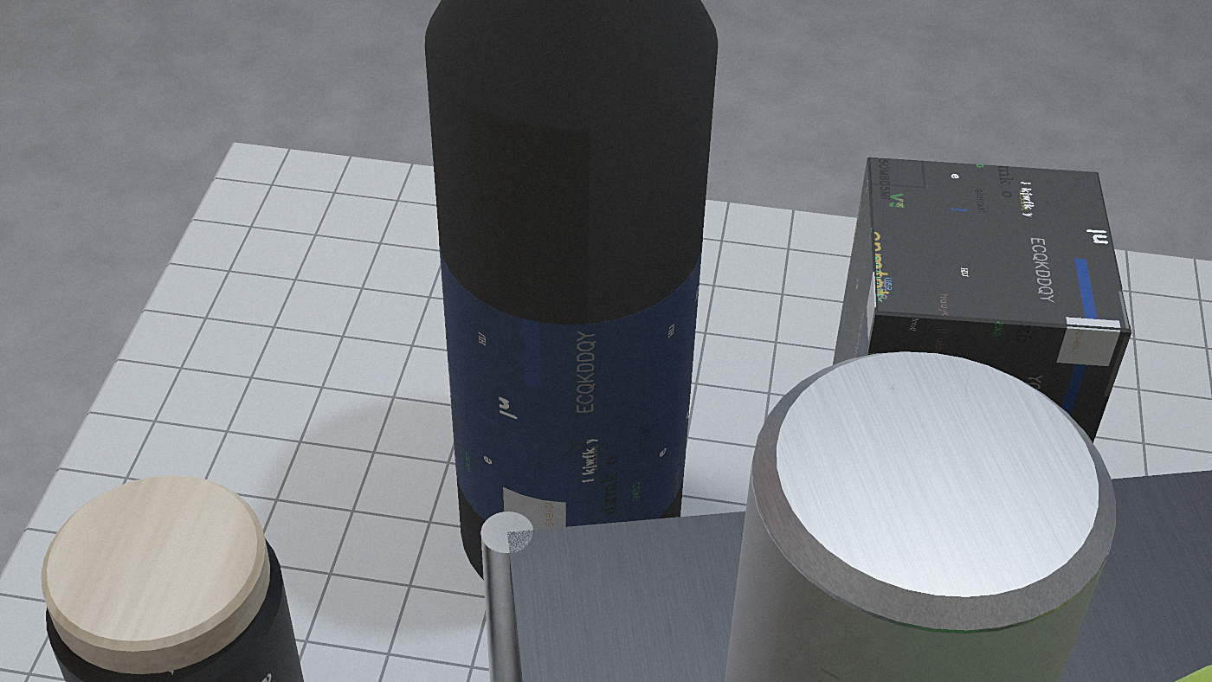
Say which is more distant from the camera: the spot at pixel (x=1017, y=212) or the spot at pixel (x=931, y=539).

spot at pixel (x=1017, y=212)

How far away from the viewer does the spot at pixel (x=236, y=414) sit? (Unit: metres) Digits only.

0.687

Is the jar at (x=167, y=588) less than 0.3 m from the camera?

No

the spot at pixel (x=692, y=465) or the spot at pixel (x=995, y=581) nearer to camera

spot at pixel (x=995, y=581)

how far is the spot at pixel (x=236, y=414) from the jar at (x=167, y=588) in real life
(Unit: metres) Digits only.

0.243

